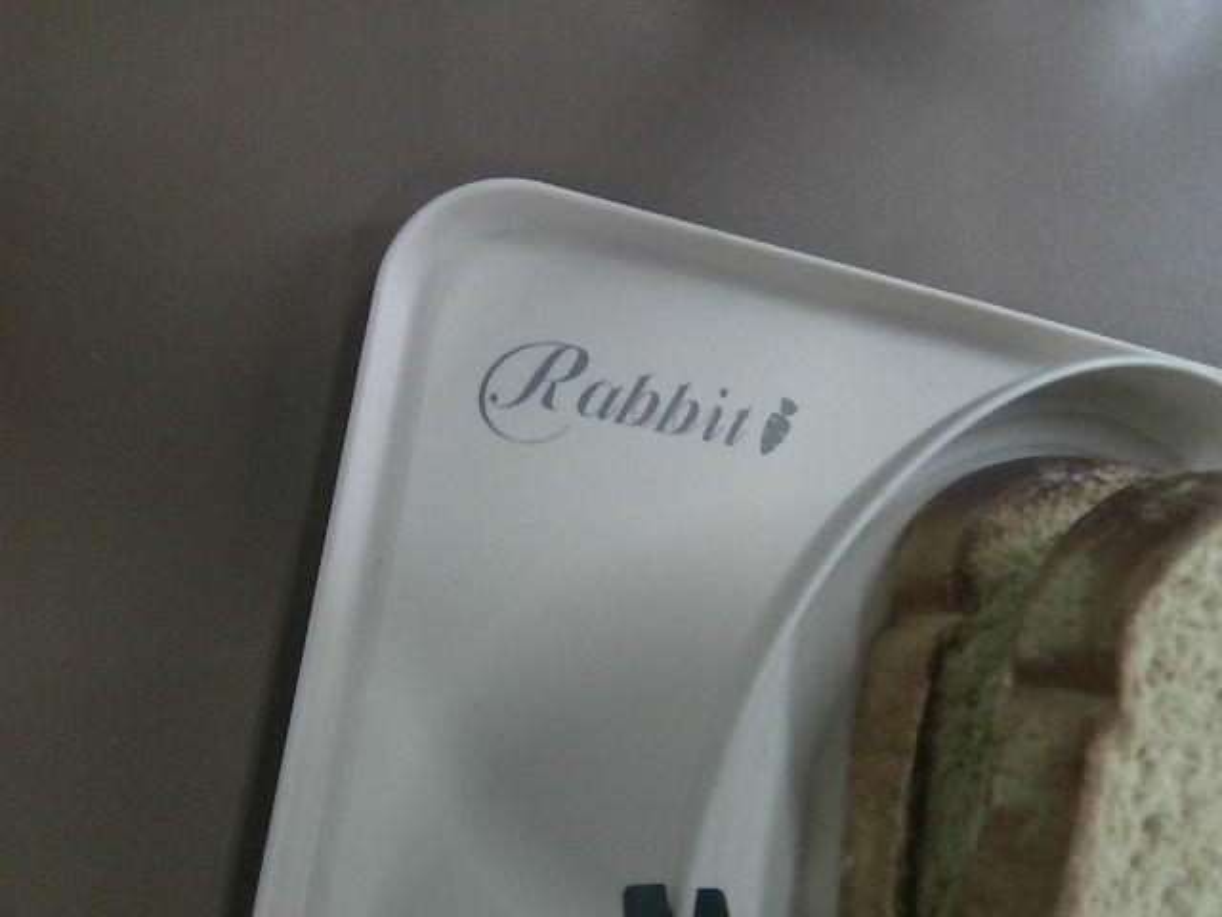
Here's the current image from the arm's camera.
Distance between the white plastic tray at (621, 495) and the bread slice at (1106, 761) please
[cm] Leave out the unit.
13

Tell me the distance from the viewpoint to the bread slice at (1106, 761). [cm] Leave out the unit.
14

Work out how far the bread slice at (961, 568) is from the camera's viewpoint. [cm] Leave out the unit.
16

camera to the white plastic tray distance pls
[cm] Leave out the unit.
23

